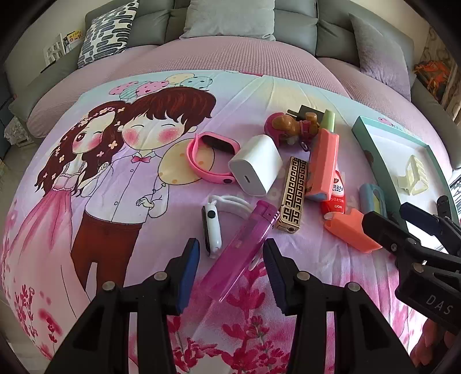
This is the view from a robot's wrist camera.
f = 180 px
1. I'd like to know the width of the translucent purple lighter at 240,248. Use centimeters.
1.9
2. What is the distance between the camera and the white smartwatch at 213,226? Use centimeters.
12.0
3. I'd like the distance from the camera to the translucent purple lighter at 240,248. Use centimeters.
11.0
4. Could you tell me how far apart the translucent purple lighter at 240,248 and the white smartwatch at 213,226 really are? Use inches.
1.0
